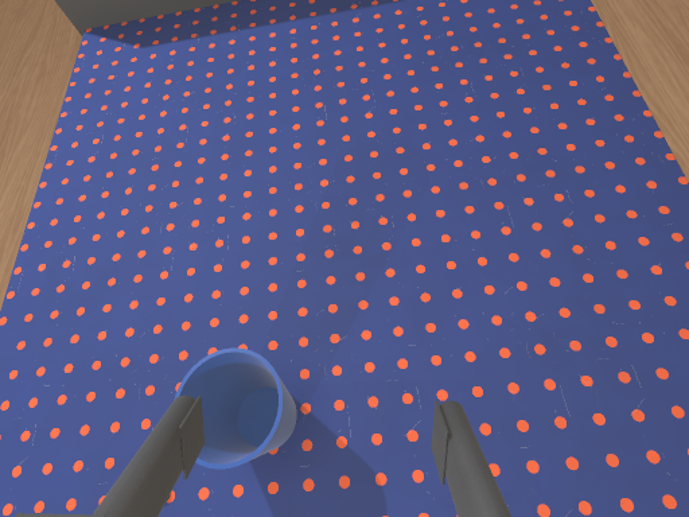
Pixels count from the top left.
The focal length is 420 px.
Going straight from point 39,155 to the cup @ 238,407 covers 205 cm.
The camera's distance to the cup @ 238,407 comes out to 37 cm.
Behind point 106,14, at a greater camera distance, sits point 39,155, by 123 cm.
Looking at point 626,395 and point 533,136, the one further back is point 533,136.
